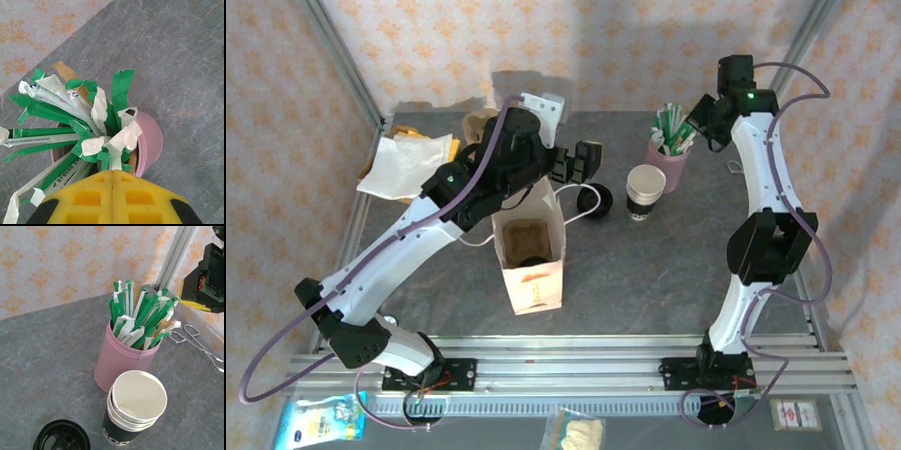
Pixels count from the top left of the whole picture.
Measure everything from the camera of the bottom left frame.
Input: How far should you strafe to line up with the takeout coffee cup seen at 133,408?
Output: right: 36 millimetres
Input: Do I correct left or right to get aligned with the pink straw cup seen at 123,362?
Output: right
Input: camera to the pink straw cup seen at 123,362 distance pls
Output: around 473 millimetres
